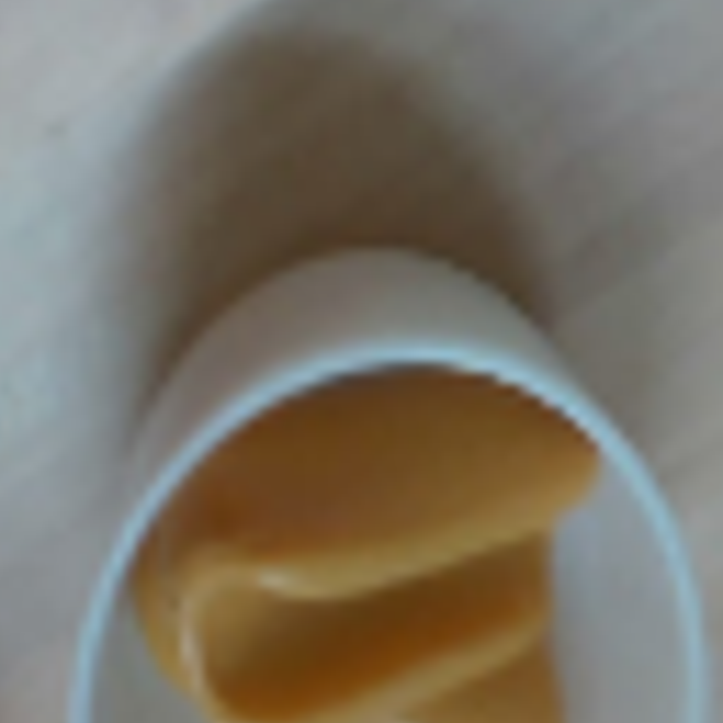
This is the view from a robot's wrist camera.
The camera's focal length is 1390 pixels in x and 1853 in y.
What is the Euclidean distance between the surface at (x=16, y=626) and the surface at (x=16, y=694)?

about 0.014 m

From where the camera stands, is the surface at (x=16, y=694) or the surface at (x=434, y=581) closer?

the surface at (x=434, y=581)

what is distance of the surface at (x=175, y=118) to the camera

about 0.245 m

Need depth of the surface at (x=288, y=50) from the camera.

about 0.243 m

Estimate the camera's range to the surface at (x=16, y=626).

about 0.283 m

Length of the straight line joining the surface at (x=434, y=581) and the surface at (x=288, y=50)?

about 0.073 m

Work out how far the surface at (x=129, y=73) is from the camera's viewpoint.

about 0.240 m

